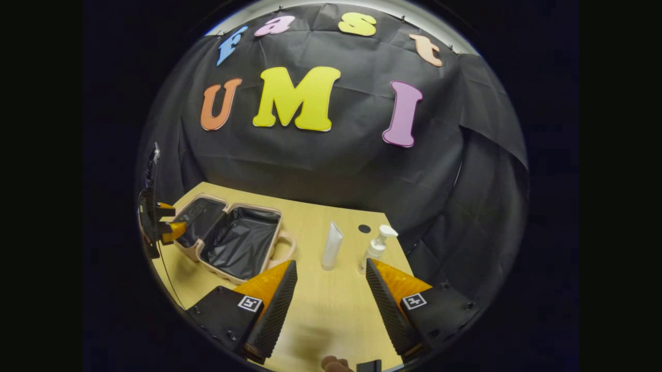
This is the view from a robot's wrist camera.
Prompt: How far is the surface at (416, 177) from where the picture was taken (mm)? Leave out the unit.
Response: 753

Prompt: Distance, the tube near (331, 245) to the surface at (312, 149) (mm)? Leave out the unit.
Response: 469

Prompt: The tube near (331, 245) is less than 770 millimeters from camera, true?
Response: Yep

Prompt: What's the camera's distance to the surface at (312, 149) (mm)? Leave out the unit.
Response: 685

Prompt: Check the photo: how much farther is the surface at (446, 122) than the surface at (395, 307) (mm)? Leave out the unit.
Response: 521

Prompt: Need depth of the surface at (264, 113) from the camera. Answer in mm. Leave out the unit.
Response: 592

